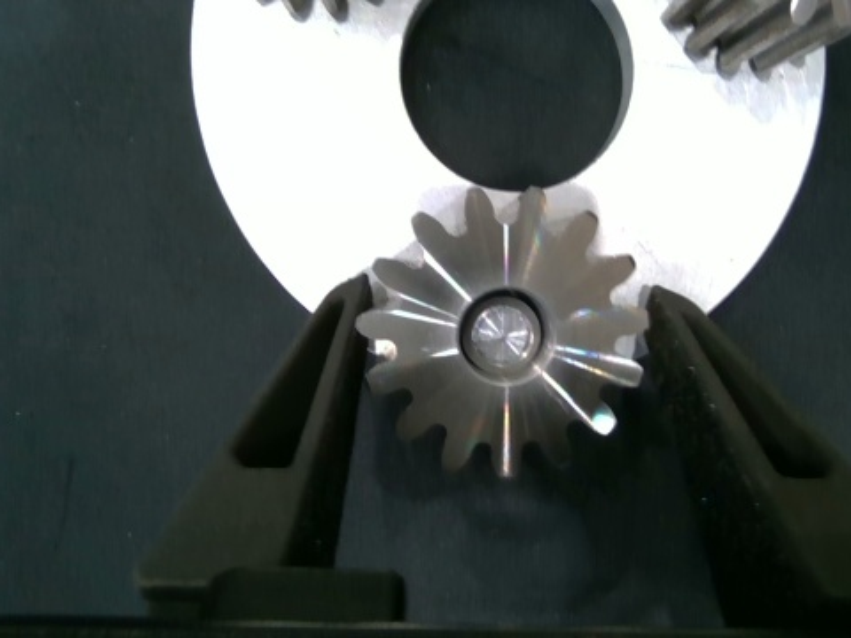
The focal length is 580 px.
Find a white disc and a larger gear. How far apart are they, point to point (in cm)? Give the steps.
White disc: pixel (328, 171), depth ≈ 12.4 cm
Larger gear: pixel (502, 325), depth ≈ 10.4 cm
Offset in the image plane ≈ 4.9 cm
Depth offset = 12.4 − 10.4 = 2.0 cm
Total distance = √(offset in the image plane² + depth offset²) = √(4.9² + 2.0²) = 5.3 cm
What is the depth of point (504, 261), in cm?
10.4
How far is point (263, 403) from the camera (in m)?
0.085
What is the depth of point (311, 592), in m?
0.062
